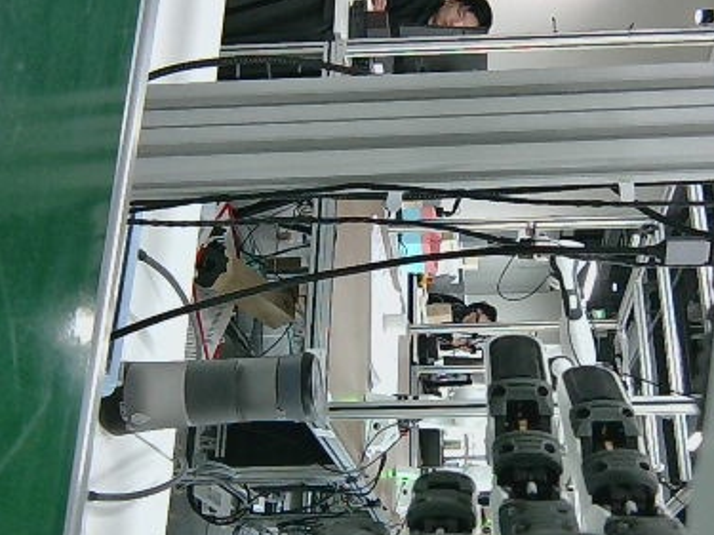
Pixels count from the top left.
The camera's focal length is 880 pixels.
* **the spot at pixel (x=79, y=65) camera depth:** 300 mm.
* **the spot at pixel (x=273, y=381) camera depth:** 955 mm.
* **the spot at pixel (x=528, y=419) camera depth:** 248 mm.
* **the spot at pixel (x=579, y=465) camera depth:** 255 mm.
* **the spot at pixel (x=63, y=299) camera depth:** 284 mm.
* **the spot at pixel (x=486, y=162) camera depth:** 480 mm.
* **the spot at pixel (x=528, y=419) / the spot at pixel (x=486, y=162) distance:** 254 mm.
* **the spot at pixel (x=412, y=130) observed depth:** 489 mm.
